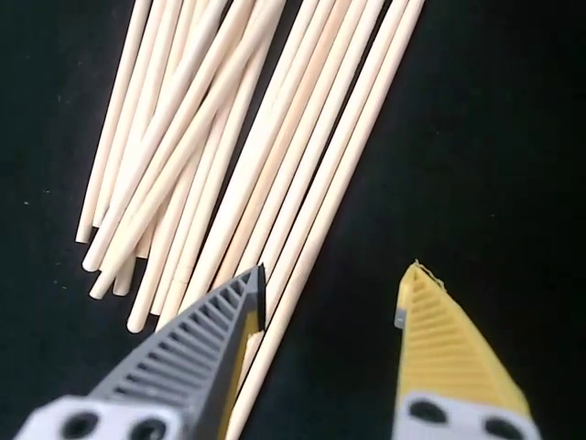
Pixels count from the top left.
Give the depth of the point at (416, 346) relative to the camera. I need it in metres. 0.103
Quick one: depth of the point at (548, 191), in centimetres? 13.4
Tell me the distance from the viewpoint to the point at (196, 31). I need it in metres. 0.164
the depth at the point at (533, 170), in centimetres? 13.6
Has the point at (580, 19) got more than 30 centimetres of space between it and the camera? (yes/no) No
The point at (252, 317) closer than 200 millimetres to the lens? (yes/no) Yes
